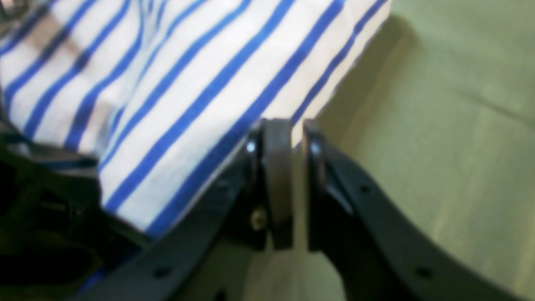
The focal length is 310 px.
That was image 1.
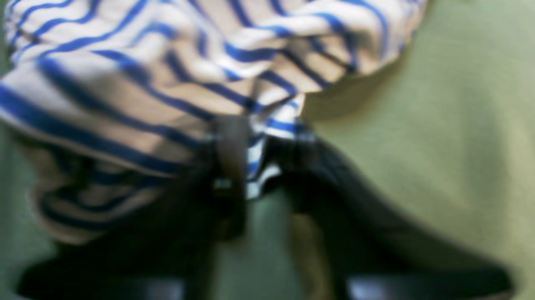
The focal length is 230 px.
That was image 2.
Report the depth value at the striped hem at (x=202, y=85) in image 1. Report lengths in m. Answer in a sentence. The striped hem at (x=202, y=85) in image 1 lies at roughly 0.137 meters from the camera.
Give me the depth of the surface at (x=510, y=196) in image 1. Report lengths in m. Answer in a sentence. The distance from the camera to the surface at (x=510, y=196) in image 1 is 0.162 meters.
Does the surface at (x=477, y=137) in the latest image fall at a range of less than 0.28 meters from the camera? Yes.
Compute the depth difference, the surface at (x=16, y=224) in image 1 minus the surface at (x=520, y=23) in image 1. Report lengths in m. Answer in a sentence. The distance from the camera to the surface at (x=16, y=224) in image 1 exceeds that to the surface at (x=520, y=23) in image 1 by 0.902 meters.
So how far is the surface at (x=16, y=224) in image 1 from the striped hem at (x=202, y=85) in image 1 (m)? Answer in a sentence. The vector from the surface at (x=16, y=224) in image 1 to the striped hem at (x=202, y=85) in image 1 has a length of 1.274 meters.
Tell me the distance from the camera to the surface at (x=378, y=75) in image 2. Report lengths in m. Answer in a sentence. From the lens, the surface at (x=378, y=75) in image 2 is about 0.132 meters away.
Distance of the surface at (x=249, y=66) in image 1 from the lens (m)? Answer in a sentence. From the lens, the surface at (x=249, y=66) in image 1 is about 0.137 meters away.
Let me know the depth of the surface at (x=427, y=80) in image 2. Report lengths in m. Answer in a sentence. The surface at (x=427, y=80) in image 2 sits 0.132 meters from the camera.
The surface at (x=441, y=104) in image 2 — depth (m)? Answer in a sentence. Seen from the camera, the surface at (x=441, y=104) in image 2 lies at a depth of 0.127 meters.
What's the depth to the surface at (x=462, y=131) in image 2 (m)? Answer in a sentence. The surface at (x=462, y=131) in image 2 has a depth from the camera of 0.122 meters.
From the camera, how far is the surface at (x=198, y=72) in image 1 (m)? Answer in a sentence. Relative to the camera, the surface at (x=198, y=72) in image 1 sits at a depth of 0.139 meters.
